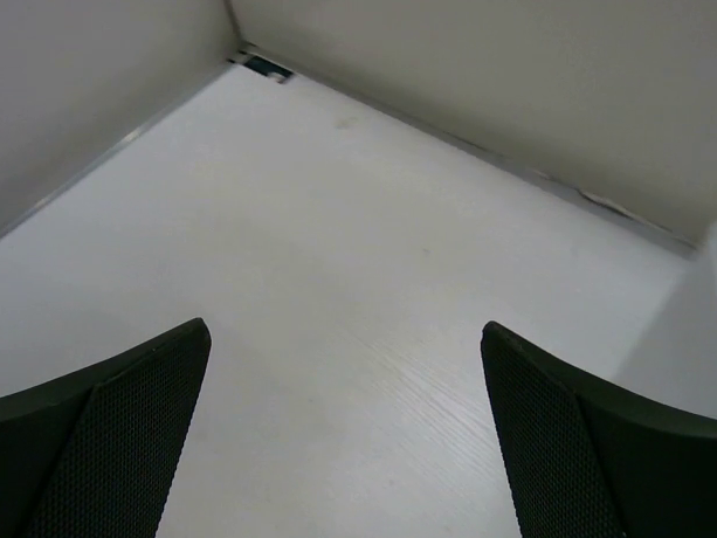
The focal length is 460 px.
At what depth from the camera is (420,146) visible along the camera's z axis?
0.656 m

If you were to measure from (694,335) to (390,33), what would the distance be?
0.544 meters

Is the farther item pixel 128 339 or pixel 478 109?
pixel 478 109

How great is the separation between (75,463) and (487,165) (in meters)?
0.611

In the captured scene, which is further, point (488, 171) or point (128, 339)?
point (488, 171)

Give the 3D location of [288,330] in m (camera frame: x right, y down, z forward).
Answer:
(-0.081, 0.071, 0.527)

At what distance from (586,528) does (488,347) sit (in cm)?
6.8

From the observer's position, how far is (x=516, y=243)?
0.551 metres

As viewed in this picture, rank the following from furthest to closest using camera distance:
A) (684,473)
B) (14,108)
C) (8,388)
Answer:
(14,108), (8,388), (684,473)

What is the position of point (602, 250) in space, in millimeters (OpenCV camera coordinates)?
(287, -21, 531)

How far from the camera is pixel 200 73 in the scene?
865 millimetres

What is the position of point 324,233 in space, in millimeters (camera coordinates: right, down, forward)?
(-44, -46, 594)

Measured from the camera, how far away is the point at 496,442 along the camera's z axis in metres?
0.435

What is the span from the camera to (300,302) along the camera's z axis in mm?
545

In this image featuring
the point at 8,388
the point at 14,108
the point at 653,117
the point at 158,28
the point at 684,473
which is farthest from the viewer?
the point at 158,28

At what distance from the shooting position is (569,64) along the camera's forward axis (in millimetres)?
484

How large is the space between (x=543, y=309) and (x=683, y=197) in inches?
7.93

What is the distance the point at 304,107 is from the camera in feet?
2.400

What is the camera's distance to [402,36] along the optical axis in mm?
610

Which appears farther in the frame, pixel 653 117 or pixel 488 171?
pixel 488 171

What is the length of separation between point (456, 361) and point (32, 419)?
445 millimetres

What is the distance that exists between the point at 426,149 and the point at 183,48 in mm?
488

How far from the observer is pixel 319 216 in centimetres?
61.0
